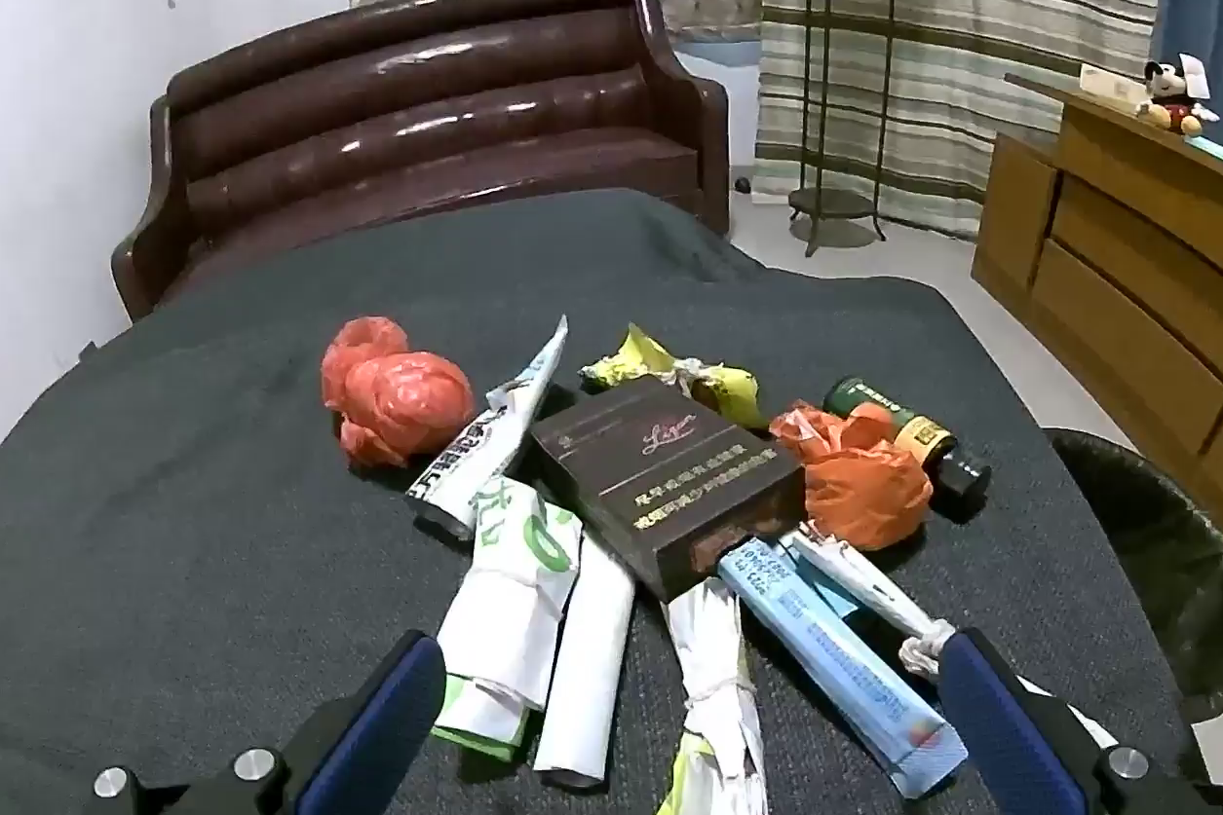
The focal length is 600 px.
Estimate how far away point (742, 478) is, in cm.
17.0
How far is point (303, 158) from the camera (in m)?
1.410
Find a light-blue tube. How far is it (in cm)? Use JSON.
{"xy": [918, 748], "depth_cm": 12.7}
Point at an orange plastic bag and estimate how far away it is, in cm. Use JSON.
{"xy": [869, 493], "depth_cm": 17.0}
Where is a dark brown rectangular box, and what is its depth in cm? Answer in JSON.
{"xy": [669, 479], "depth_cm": 17.4}
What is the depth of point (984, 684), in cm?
8.3
